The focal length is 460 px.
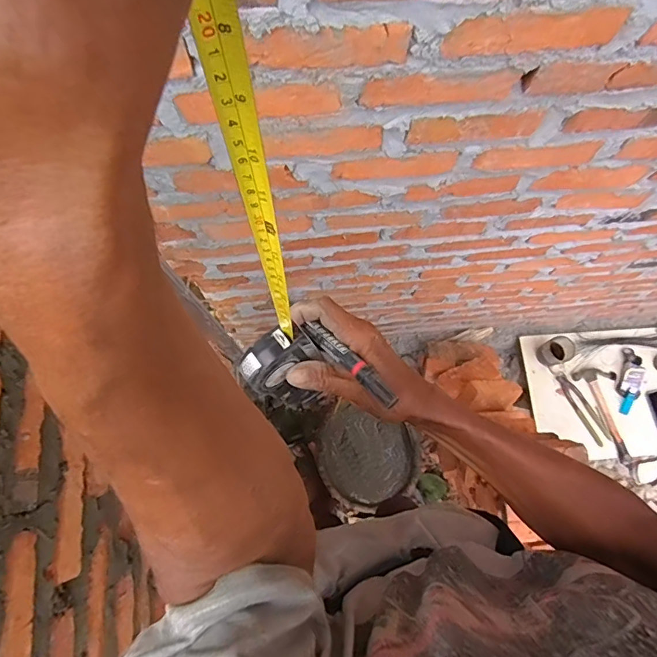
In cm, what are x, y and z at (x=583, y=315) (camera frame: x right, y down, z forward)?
(72.9, -3.7, 129.5)

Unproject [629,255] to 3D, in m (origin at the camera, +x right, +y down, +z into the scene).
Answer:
(0.603, -0.147, 0.905)

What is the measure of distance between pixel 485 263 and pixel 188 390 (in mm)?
830

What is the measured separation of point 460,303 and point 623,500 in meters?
0.77

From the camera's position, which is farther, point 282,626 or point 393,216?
point 393,216

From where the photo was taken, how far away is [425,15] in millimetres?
359

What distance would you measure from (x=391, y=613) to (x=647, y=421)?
1305 mm

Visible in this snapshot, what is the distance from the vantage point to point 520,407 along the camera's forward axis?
134.1 cm

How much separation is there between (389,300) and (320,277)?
23.2 centimetres

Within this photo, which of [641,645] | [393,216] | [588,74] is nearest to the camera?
[641,645]

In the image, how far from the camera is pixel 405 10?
354mm

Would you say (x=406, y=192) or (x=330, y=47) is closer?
(x=330, y=47)

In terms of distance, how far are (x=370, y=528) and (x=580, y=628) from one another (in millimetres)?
304

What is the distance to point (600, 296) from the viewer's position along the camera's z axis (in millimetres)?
1158

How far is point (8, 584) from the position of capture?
13.66 inches

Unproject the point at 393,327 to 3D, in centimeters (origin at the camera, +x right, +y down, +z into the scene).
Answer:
(18.1, -0.3, 128.4)

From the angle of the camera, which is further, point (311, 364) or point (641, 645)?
point (311, 364)

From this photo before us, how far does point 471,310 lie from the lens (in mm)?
1185

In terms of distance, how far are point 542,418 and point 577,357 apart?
20.4cm

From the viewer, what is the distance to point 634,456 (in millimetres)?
1288

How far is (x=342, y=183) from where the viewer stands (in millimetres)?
580

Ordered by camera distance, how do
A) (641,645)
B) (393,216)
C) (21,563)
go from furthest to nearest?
(393,216)
(21,563)
(641,645)

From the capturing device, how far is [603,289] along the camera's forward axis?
1.09 m
